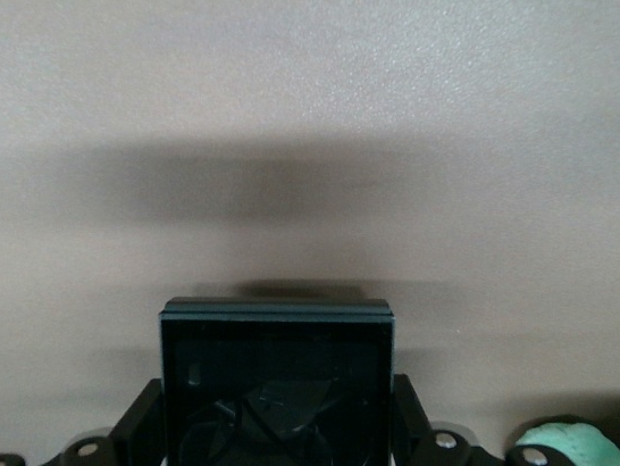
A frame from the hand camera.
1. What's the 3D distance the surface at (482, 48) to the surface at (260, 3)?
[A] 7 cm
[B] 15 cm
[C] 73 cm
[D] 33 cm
A
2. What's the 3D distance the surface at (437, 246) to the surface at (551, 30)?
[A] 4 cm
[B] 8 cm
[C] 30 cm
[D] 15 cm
B
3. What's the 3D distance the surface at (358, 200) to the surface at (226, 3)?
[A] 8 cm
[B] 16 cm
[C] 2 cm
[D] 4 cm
A
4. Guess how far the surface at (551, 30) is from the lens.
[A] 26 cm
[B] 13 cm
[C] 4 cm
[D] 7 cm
B
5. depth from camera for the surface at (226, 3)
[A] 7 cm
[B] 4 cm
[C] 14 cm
C
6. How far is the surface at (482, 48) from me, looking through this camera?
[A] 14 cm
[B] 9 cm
A
